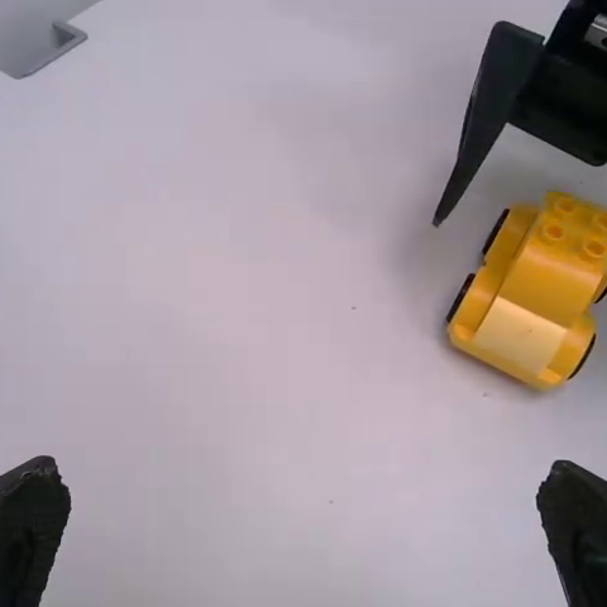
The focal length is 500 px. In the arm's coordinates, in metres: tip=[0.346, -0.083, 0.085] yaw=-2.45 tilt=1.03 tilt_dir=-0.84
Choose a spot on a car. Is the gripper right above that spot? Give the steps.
Car: at (538, 286)
Going straight down, the gripper lands at: (321, 557)
Offset right in the picture ≈ 0.095 m
Offset up in the picture ≈ 0.096 m
Picture right, in the arm's axes = (cos(yaw), sin(yaw)) = (cos(-2.45), sin(-2.45)) = (-0.770, -0.638)
Picture up, in the arm's axes = (-sin(yaw), cos(yaw)) = (0.638, -0.770)
Move = offset right × picture right + offset up × picture up = 0.095 × (-0.770, -0.638) + 0.096 × (0.638, -0.770) = (-0.012, -0.135) m
Target = tip + move = (0.346, -0.083) + (-0.012, -0.135) = (0.334, -0.218) m
Length of the move = √((-0.012)² + (-0.135)²) = 0.136 m
Lined up (within 0.02 m)? 0.136 ≥ 0.02, so no
